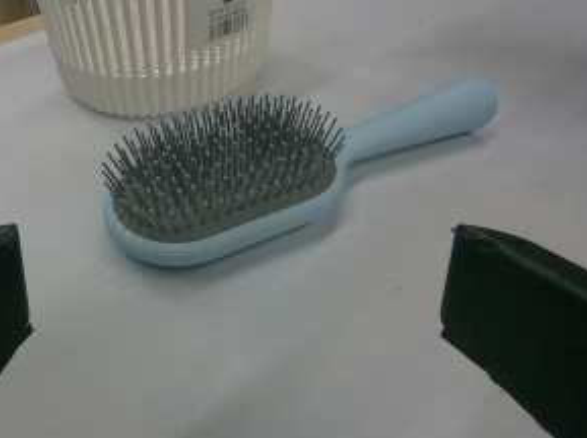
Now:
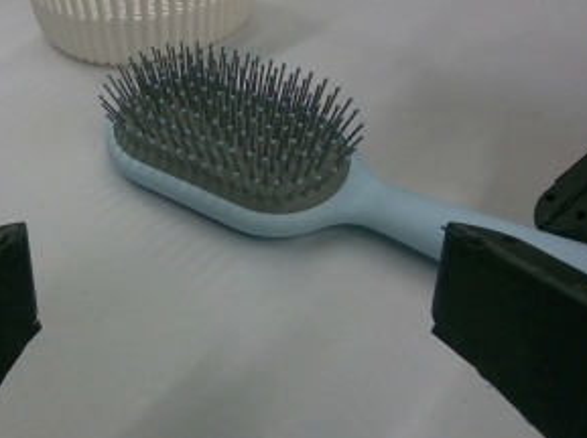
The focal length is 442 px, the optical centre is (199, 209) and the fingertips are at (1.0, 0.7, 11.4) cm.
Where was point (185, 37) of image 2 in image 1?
[201, 91]
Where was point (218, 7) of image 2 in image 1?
[231, 63]
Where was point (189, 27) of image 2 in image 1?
[205, 81]
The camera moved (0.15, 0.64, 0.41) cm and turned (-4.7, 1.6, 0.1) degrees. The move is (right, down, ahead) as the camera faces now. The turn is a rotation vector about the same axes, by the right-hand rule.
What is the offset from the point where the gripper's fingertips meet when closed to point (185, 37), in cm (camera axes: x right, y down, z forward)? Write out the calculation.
Same point in image 1: (201, 91)
Lens distortion: small
With the camera's turn undone = (201, 91) rotated by (4.7, -1.6, -0.1) degrees = (188, 51)
Shift in y = 51 - 37 = 14 px
Pixels from centre = 51 - 209 = -158 px
Depth = (focal length · move down - pixels from centre · move ahead) / shift = (442 · 0.64 - (-158) · 0.41) / 14 = (282.88 - (-64.78)) / 14 = 347.66 / 14 = 24.8 cm
Right of the camera = (x - centre x) · depth / focal length = (185 - 199) · 24.8 / 442 = -0.8 cm
Down from the camera = (y - centre y) · depth / focal length = (37 - 209) · 24.8 / 442 = -9.7 cm
Offset = (right, down, depth) - fingertips = (-0.8, -9.7, 24.8) - (1.0, 0.7, 11.4) = (-1.8, -10.4, 13.4) cm
Between the fingers? no
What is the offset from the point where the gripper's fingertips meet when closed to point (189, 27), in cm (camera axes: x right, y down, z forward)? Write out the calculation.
Same point in image 1: (205, 81)
Lens distortion: small
With the camera's turn undone = (205, 81) rotated by (4.7, -1.6, -0.1) degrees = (192, 41)
Shift in y = 41 - 27 = 14 px
Pixels from centre = 41 - 209 = -168 px
Depth = (focal length · move down - pixels from centre · move ahead) / shift = (442 · 0.64 - (-168) · 0.41) / 14 = (282.88 - (-68.88)) / 14 = 351.76 / 14 = 25.1 cm
Right of the camera = (x - centre x) · depth / focal length = (189 - 199) · 25.1 / 442 = -0.6 cm
Down from the camera = (y - centre y) · depth / focal length = (27 - 209) · 25.1 / 442 = -10.3 cm
Offset = (right, down, depth) - fingertips = (-0.6, -10.3, 25.1) - (1.0, 0.7, 11.4) = (-1.6, -11.0, 13.7) cm
Between the fingers? no
